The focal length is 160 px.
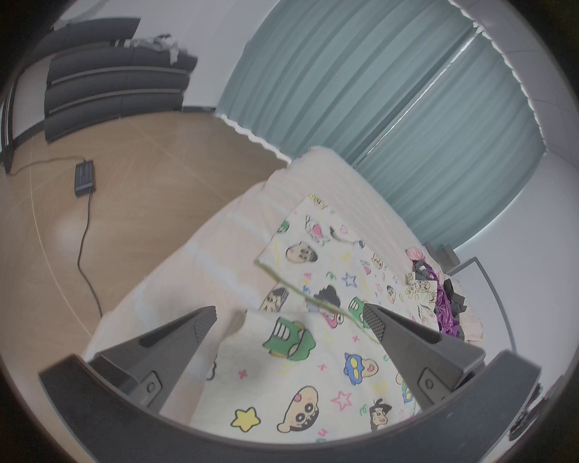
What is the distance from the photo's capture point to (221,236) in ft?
0.583

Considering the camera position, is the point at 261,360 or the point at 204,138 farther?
the point at 204,138

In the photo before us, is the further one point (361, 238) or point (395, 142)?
point (395, 142)

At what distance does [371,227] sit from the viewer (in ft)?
1.579

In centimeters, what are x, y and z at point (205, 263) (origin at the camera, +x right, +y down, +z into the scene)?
(-8.4, 3.2, 14.5)

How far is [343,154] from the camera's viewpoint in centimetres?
136.5

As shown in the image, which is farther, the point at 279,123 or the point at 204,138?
the point at 279,123

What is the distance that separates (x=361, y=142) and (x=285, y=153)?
781mm

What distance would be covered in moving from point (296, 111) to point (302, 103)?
98 mm

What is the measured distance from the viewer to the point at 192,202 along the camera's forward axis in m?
0.661

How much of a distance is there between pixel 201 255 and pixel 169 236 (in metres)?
0.514

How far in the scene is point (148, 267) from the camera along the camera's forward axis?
1.331 feet

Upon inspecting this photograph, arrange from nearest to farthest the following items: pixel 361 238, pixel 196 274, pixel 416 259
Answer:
1. pixel 196 274
2. pixel 361 238
3. pixel 416 259

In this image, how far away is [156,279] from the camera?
116mm

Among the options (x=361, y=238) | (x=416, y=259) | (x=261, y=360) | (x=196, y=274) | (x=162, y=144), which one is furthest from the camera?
(x=162, y=144)

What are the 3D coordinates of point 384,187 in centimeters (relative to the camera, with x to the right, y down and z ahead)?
(95.4, -43.7, 138.2)

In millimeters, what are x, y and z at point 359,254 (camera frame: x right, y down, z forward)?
(153, 49, 320)

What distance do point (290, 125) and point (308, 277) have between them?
1631 millimetres

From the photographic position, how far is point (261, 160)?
1.316 meters

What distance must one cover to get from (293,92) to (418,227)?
1.966 meters

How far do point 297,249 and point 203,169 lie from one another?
0.905 metres

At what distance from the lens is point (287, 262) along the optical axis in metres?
0.189

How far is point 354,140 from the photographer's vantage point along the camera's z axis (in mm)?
1260
